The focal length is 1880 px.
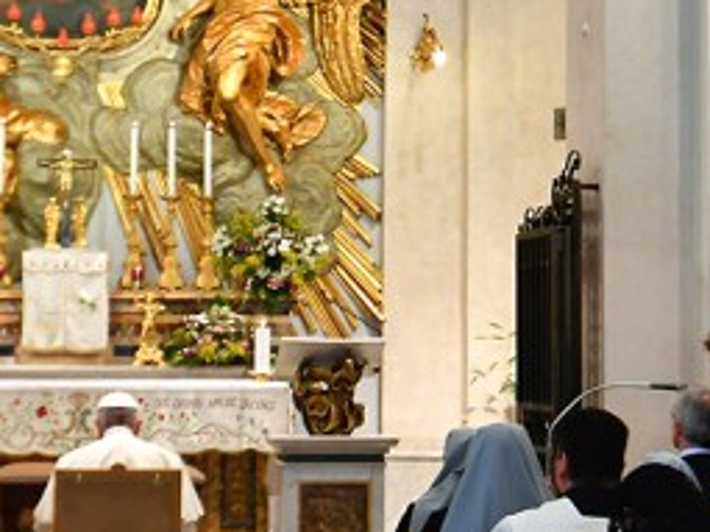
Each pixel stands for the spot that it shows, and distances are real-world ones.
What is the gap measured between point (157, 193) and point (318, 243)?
1484 millimetres

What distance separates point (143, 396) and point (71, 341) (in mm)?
1528

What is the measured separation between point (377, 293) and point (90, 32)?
336 centimetres

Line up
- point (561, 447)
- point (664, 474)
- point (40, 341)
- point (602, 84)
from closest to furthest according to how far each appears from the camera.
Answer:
point (664, 474) < point (561, 447) < point (602, 84) < point (40, 341)

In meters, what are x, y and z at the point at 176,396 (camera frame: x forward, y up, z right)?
(13.47, -0.94, -1.28)

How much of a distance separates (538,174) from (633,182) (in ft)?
15.7

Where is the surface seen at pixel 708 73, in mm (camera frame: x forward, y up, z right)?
(11073, 1130, 2080)

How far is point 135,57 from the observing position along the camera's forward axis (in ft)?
53.6

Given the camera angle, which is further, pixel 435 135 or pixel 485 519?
pixel 435 135

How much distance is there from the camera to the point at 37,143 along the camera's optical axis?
1604 centimetres

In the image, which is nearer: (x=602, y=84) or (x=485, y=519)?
(x=485, y=519)

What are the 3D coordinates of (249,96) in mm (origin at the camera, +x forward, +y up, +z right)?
(16178, 1459, -909)

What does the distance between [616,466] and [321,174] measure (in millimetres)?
10249

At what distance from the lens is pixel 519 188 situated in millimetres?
16033

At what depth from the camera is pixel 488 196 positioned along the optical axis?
52.6 ft

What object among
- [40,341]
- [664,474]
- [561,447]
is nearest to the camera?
[664,474]

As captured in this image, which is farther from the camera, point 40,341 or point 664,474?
point 40,341

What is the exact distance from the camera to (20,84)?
16.1m

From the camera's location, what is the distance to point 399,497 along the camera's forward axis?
15774mm

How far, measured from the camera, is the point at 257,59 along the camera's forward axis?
16179 mm

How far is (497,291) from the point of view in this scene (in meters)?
15.9

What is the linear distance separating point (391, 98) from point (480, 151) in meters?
0.92

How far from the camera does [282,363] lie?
40.6ft
